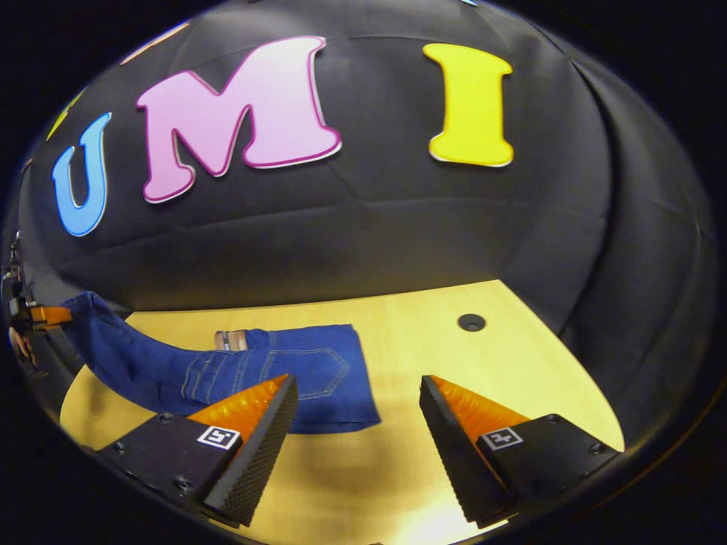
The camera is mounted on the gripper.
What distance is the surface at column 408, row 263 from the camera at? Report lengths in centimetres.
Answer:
Approximately 49.5 centimetres.
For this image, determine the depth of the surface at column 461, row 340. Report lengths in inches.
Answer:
Approximately 15.7 inches.
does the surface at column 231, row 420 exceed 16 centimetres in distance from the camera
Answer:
No.
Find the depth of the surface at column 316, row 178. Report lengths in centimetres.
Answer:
Approximately 36.3 centimetres.
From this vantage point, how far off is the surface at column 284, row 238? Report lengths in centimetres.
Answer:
Approximately 43.1 centimetres.
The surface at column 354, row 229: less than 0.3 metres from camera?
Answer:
No.
